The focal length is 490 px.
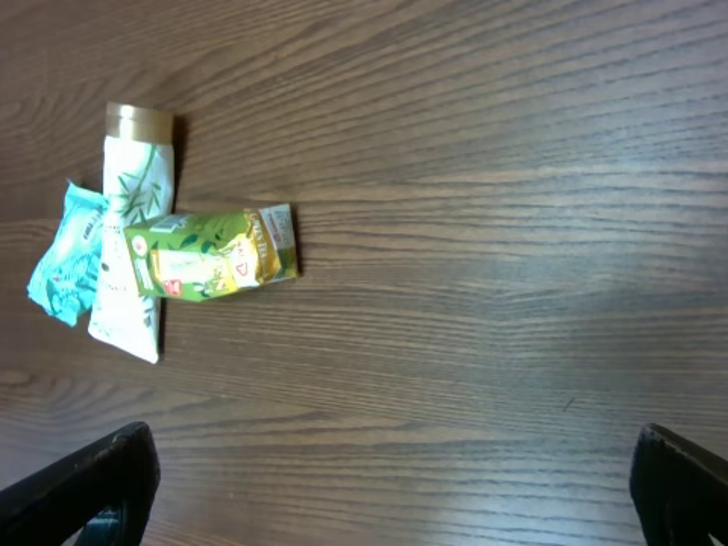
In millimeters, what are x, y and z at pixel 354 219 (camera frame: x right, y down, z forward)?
(-6, -38, 346)

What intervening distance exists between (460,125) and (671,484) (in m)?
0.262

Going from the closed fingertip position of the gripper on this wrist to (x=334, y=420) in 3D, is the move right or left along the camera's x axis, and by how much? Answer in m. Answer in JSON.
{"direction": "left", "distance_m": 0.026}

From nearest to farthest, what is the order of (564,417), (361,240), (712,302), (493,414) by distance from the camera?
(712,302) → (564,417) → (493,414) → (361,240)

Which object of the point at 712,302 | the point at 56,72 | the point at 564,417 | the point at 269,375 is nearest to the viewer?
the point at 712,302

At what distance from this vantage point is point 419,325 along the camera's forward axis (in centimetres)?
32.8

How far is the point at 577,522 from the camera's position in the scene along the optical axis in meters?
0.286

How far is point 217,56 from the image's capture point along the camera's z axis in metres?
0.397

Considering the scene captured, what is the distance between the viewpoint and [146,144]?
15.57 inches

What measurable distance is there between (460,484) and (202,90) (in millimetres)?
358

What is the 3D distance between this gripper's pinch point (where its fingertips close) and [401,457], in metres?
0.262

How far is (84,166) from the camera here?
18.88 inches

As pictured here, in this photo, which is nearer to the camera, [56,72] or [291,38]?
[291,38]

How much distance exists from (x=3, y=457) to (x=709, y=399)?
683 mm

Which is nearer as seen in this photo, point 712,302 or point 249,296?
point 712,302

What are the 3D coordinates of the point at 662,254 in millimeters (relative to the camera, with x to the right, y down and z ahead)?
(163, -10, 258)

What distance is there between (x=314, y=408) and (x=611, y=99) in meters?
0.285

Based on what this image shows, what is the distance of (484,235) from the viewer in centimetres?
30.4

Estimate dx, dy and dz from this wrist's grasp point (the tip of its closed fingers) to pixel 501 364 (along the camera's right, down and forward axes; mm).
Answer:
(81, 23, 208)

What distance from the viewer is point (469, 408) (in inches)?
12.36

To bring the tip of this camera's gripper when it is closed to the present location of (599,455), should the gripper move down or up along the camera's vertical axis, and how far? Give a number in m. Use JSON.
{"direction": "down", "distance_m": 0.072}

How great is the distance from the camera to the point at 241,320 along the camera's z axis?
399 mm

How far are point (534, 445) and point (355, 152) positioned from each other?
224 mm

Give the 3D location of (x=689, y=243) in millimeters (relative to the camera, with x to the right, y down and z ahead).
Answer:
(174, -16, 252)

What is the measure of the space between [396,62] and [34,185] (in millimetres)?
410

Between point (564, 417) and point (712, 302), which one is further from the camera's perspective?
point (564, 417)

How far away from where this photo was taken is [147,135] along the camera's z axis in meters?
0.395
